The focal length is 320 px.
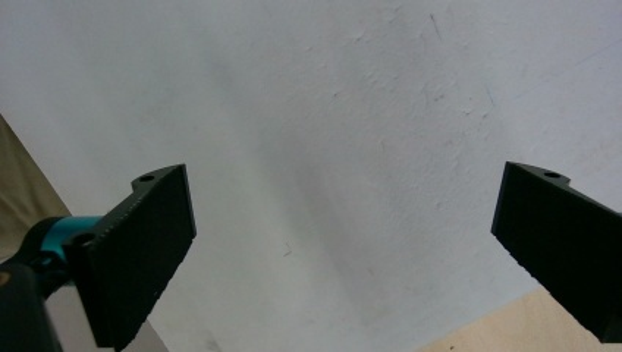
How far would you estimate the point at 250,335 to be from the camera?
0.202 m

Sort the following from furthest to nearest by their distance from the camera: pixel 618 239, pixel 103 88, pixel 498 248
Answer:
pixel 498 248, pixel 103 88, pixel 618 239

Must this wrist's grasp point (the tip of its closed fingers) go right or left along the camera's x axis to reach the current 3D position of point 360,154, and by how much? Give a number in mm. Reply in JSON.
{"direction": "right", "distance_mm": 20}

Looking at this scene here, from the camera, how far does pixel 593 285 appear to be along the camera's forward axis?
2.68 inches

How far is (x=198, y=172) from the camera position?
0.185 meters

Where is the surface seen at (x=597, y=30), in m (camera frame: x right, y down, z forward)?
(0.166, -0.084, 0.183)

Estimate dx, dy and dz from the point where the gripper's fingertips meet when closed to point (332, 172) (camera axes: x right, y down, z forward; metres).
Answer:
(0.004, -0.008, 0.076)

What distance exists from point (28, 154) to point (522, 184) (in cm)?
23.8

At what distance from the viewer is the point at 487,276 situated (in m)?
0.204

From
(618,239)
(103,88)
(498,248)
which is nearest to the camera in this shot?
(618,239)

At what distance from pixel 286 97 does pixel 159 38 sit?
0.076 m

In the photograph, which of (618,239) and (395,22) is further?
(395,22)

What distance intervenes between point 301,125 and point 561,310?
0.725 feet

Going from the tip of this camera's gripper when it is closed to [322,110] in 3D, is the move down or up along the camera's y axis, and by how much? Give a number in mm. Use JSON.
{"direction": "up", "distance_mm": 44}

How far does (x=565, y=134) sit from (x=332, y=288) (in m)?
0.171

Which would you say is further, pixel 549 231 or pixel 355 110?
pixel 355 110

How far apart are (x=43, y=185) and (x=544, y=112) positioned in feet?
0.983

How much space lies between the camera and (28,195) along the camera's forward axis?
18.7 centimetres

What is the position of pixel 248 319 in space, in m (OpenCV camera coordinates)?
(-0.039, 0.090, 0.200)

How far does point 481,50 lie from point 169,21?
17.6cm

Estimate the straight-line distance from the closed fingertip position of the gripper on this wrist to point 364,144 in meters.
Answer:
0.082

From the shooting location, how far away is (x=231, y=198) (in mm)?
188

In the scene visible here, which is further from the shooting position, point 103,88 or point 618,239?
point 103,88

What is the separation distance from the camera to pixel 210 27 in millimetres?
173

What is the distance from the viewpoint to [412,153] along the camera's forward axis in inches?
7.44

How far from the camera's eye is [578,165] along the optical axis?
19.5cm

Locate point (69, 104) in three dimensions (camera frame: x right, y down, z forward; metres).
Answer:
(-0.134, -0.039, 0.176)
